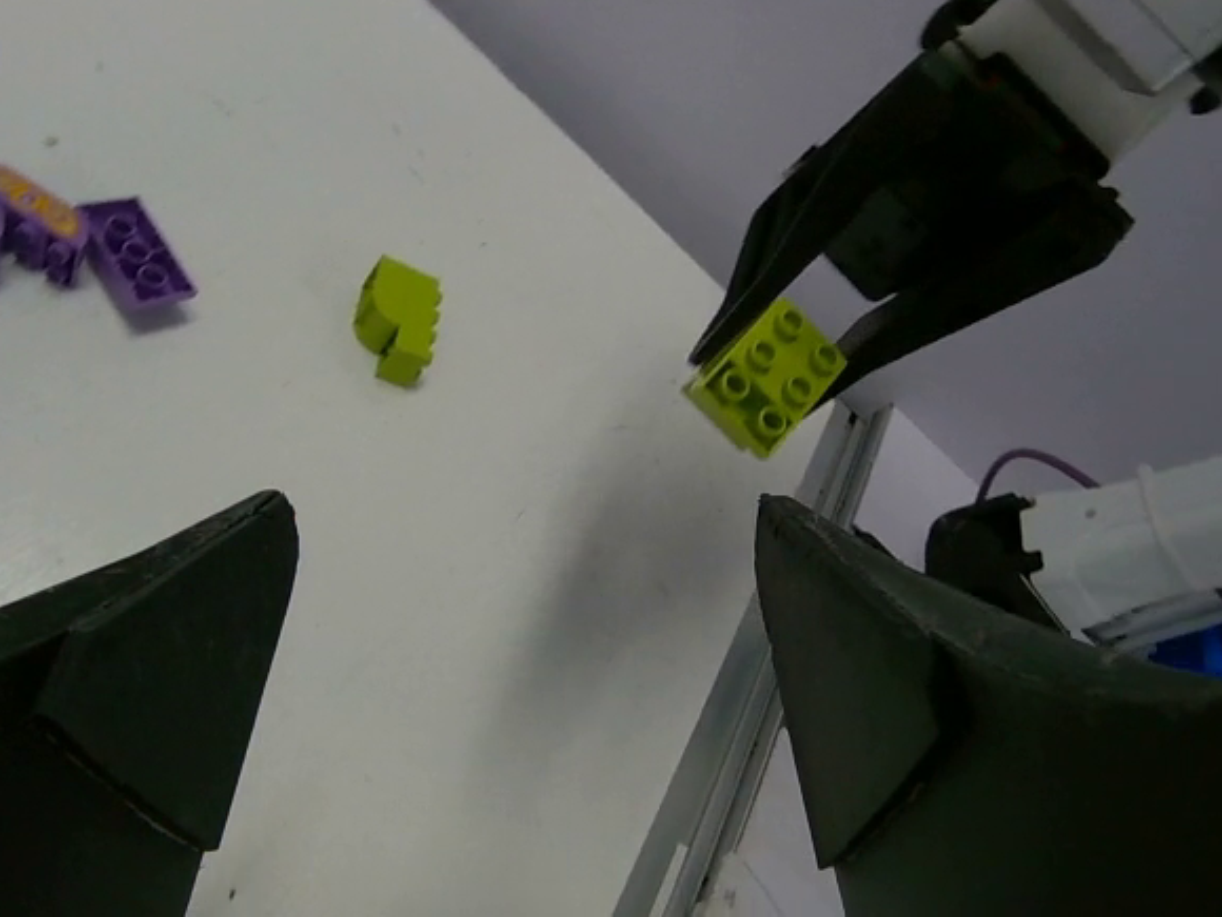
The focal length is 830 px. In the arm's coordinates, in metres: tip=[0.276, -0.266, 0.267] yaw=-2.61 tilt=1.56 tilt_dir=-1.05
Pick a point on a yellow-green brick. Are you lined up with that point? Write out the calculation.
Yellow-green brick: at (767, 372)
Spot straight below the gripper: (189, 810)
Gap right in the picture ≈ 0.104 m
Gap up in the picture ≈ 0.101 m
Picture right, in the arm's axes = (cos(yaw), sin(yaw)) = (cos(-2.61), sin(-2.61)) = (-0.862, -0.507)
Picture up, in the arm's axes = (-sin(yaw), cos(yaw)) = (0.507, -0.862)
Move = gap right × picture right + gap up × picture up = 0.104 × (-0.862, -0.507) + 0.101 × (0.507, -0.862) = (-0.038, -0.140) m
Goal = tip + move = (0.276, -0.266) + (-0.038, -0.140) = (0.238, -0.406) m
Length of the move = √((-0.038)² + (-0.140)²) = 0.145 m
Lined up (within 0.02 m)? 0.145 ≥ 0.02, so no
